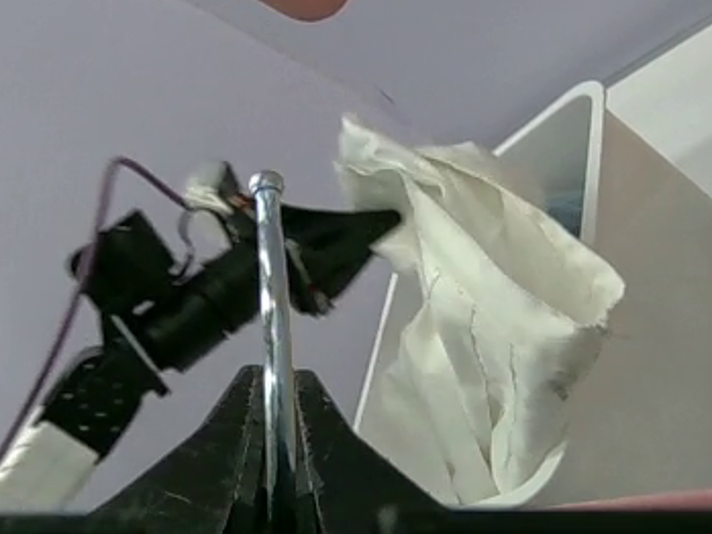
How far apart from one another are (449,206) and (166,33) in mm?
691

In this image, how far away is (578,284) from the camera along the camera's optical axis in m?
0.452

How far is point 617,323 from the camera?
0.506 meters

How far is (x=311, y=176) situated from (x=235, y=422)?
3.349ft

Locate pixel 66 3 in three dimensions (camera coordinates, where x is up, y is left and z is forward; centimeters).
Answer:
(34.2, 37.4, 100.7)

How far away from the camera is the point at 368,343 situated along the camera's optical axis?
1.094 metres

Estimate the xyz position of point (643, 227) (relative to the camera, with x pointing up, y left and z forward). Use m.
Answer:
(0.027, -0.194, 0.567)

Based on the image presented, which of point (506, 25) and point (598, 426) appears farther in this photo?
point (506, 25)

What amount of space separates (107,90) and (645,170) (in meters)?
0.682

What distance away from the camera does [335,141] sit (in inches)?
45.40

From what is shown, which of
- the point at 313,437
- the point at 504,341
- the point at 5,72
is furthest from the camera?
the point at 5,72

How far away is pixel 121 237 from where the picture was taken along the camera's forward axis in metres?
0.557

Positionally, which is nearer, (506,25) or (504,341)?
(504,341)

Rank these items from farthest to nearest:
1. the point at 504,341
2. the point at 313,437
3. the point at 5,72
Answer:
the point at 5,72 > the point at 504,341 > the point at 313,437

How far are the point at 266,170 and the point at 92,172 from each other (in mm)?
236

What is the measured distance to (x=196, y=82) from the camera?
1.071 meters

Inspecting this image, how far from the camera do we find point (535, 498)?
0.449 m

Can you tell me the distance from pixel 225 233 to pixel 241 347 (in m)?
0.401

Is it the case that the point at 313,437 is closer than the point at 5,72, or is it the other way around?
the point at 313,437

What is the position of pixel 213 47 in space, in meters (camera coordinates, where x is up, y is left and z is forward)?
(0.302, 0.197, 1.094)

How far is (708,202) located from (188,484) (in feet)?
2.091

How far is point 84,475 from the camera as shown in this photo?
0.534 meters

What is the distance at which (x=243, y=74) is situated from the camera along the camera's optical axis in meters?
1.108
